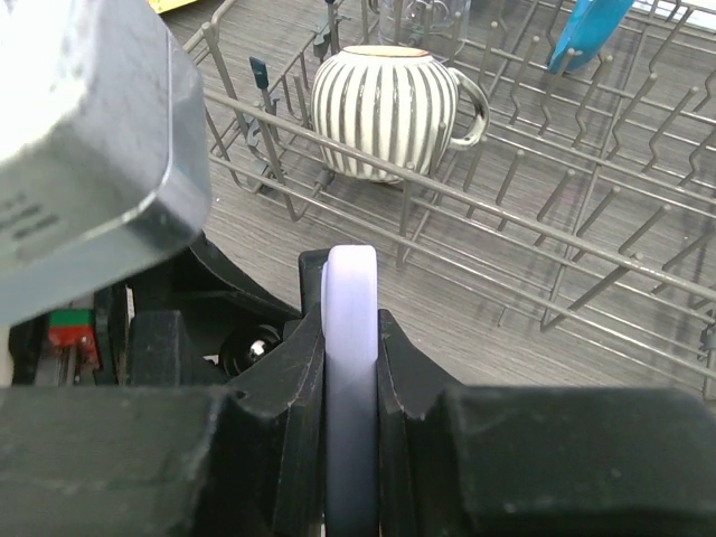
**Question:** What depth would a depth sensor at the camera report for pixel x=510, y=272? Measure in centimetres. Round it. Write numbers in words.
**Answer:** Thirty-six centimetres.

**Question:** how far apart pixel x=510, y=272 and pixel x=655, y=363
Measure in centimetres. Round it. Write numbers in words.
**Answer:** Thirteen centimetres.

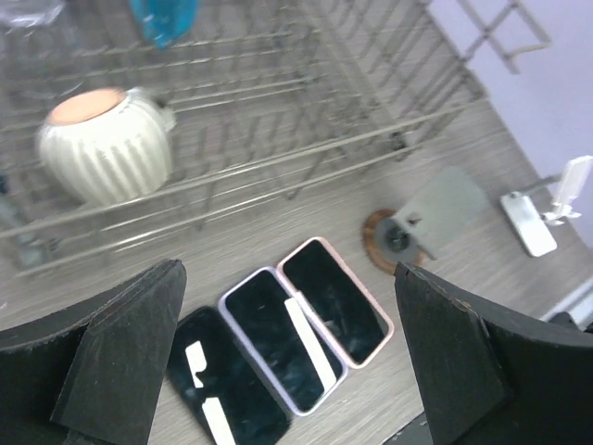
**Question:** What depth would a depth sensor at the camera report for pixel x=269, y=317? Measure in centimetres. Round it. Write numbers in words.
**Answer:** Thirty-nine centimetres.

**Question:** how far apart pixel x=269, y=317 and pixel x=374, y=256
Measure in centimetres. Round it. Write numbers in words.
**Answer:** Seventeen centimetres.

